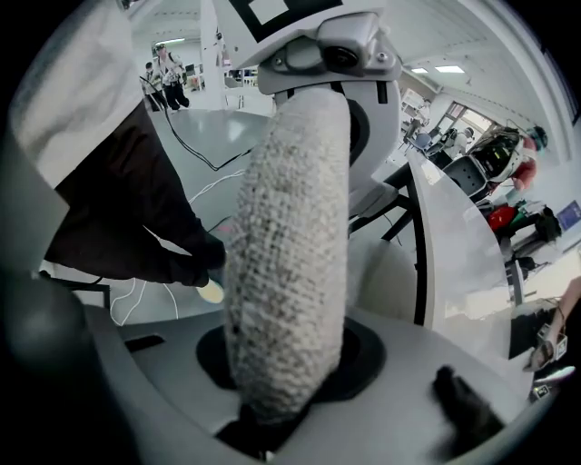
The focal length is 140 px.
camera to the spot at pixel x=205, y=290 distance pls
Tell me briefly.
Measured from the camera, the spot at pixel x=205, y=290 is 686 millimeters away.

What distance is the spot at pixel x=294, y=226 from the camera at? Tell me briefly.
From the lens, the spot at pixel x=294, y=226 is about 119 millimeters away.

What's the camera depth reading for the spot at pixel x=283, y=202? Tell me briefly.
The z-distance from the camera to the spot at pixel x=283, y=202 is 119 millimeters.

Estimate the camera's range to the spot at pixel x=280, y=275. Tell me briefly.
The camera sees the spot at pixel x=280, y=275 at a depth of 118 millimeters.

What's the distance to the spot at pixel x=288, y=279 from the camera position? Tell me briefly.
In camera coordinates, the spot at pixel x=288, y=279 has a depth of 118 millimeters.

